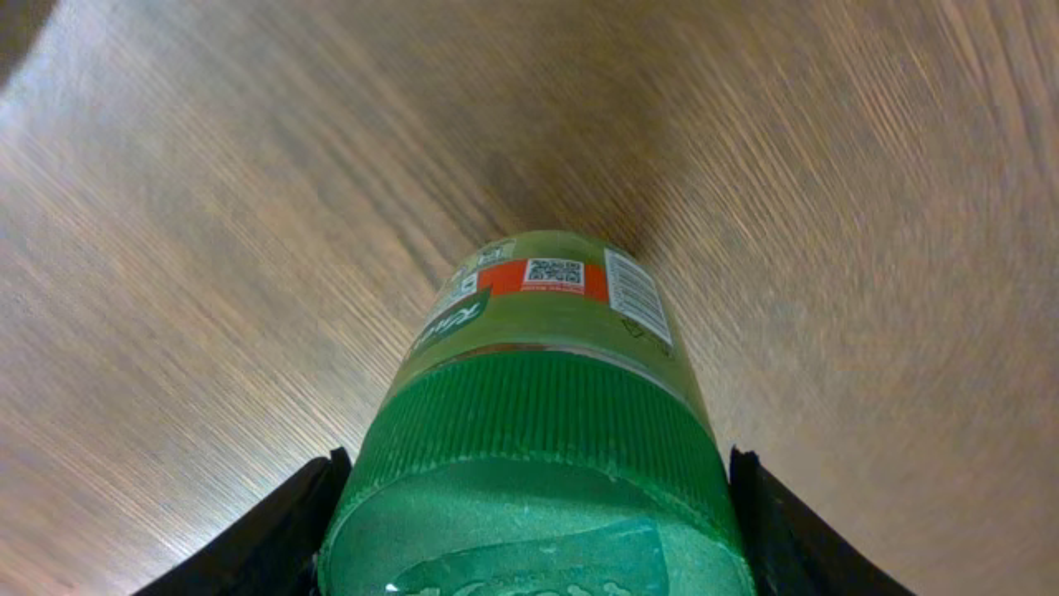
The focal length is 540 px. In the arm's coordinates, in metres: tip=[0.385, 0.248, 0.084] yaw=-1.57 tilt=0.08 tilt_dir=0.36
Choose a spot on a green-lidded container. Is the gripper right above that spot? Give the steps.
Green-lidded container: at (579, 404)
Where the gripper would land: (533, 308)
Error right in the image ~ 0.008 m
Error up in the image ~ 0.024 m (as if seen from straight overhead; perspective puts the point's pixel below the landing spot)
Image right, in the arm's axes = (cos(yaw), sin(yaw)) = (cos(-1.57), sin(-1.57)) = (0.001, -1.000)
Image up, in the arm's axes = (-sin(yaw), cos(yaw)) = (1.000, 0.001)
Move = error right * image right + error up * image up = 0.008 * (0.001, -1.000) + 0.024 * (1.000, 0.001) = (0.024, -0.008) m
Target = tip + move = (0.385, 0.248) + (0.024, -0.008) = (0.409, 0.240) m
Distance to move = sqrt(0.024**2 + (-0.008)**2) = 0.025 m
Lined up (within 0.02 m)? 0.025 >= 0.02, so no
